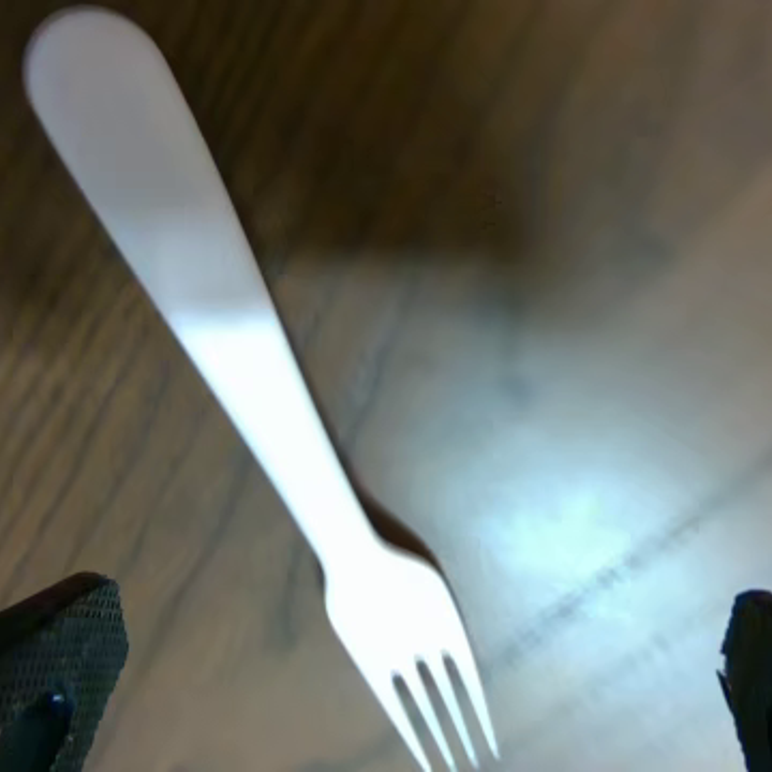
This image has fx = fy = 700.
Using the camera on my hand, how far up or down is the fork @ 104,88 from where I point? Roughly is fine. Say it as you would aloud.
Sixty-eight millimetres up
